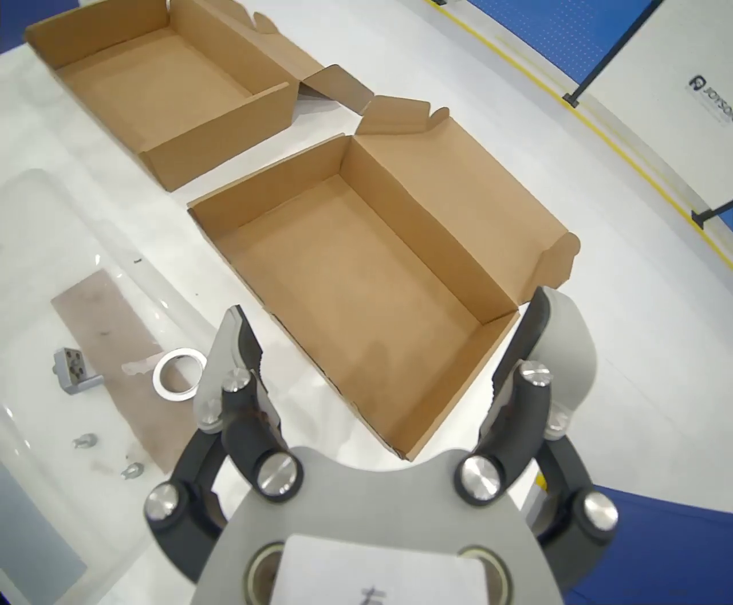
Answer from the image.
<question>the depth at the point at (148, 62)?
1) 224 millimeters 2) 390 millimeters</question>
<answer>2</answer>
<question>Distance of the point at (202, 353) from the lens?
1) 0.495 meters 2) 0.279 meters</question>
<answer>2</answer>
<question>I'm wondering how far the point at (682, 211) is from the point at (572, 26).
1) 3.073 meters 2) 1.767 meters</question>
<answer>2</answer>
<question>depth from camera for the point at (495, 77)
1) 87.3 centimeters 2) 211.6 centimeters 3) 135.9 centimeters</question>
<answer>2</answer>
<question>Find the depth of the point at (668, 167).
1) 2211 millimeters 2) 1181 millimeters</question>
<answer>1</answer>
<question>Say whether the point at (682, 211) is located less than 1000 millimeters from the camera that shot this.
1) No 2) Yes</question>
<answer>1</answer>
